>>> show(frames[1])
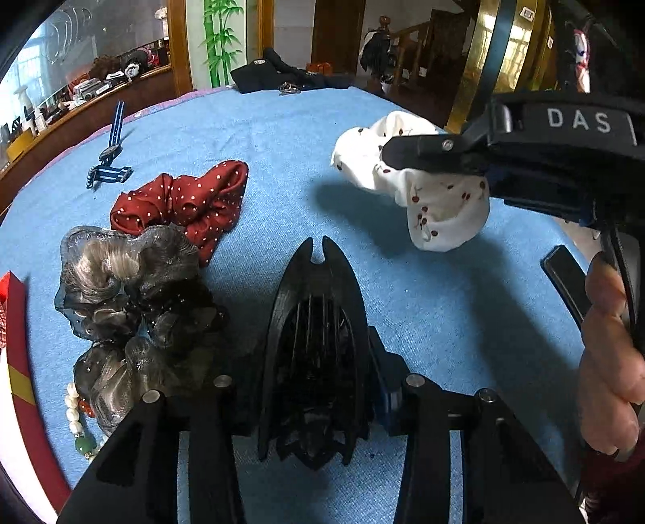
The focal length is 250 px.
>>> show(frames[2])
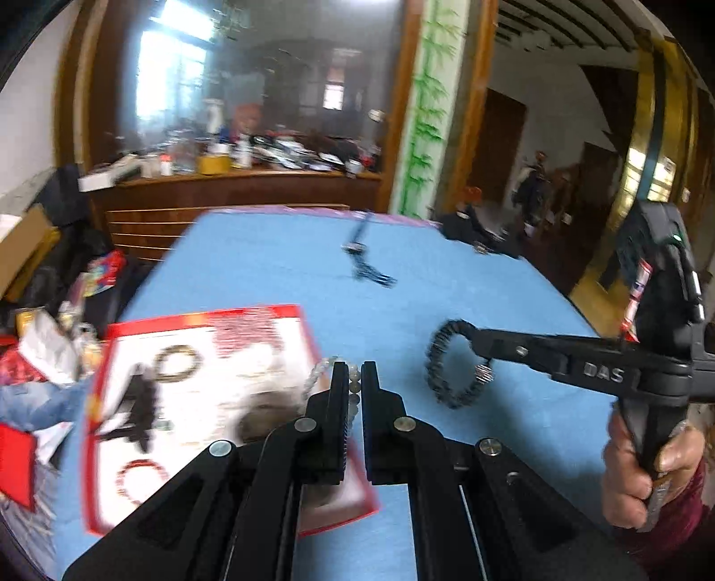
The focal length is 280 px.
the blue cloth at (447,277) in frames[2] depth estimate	20.6 inches
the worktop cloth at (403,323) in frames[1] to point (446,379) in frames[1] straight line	1.7 inches
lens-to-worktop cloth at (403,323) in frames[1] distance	5.4 inches
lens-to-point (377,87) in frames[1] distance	88.3 inches
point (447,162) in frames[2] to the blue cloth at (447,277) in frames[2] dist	24.1 inches
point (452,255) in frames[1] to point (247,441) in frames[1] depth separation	3.0 inches
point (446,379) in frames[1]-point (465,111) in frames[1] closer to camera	point (446,379) in frames[1]
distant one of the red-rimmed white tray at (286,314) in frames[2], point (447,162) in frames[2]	point (447,162) in frames[2]
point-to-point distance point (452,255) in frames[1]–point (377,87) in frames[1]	117.8 inches
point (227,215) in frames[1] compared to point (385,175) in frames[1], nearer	point (385,175) in frames[1]
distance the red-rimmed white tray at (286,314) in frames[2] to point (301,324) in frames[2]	1.1 inches
